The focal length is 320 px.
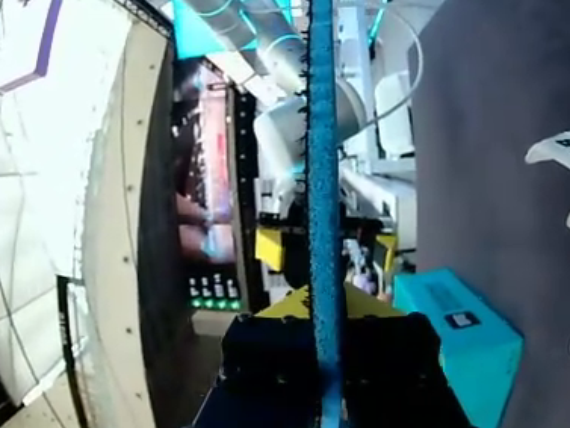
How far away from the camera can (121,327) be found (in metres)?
5.468

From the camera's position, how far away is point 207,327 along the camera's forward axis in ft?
24.716

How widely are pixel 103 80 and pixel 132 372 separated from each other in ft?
18.434

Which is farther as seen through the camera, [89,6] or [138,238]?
[138,238]

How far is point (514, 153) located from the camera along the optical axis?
388 mm

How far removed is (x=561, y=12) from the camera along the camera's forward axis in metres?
0.208

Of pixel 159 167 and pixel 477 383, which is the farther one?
pixel 159 167

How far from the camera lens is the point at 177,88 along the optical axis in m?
6.656

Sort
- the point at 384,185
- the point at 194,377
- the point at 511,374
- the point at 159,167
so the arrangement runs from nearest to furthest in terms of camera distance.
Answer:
the point at 511,374, the point at 384,185, the point at 159,167, the point at 194,377

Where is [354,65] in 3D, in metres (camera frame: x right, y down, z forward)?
(0.447, -0.974, 1.915)

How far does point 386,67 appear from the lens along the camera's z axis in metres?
4.150

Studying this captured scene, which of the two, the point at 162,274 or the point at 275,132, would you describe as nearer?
the point at 275,132

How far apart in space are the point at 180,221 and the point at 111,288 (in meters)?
2.415

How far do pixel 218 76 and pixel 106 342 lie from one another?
6.252 metres

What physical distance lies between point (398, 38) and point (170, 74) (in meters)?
5.093

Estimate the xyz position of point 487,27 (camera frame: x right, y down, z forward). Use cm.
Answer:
(33.7, -30.5, 39.0)

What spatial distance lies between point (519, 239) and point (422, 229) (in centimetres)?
54.3

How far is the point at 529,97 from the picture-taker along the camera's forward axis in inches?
12.77

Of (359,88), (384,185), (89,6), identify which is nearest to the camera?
(359,88)

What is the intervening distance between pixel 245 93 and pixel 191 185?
2483mm

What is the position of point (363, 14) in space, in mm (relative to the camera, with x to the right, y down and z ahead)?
(474, -1260, 1701)

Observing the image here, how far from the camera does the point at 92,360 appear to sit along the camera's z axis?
530.4cm

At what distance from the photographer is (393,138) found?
1.382 metres
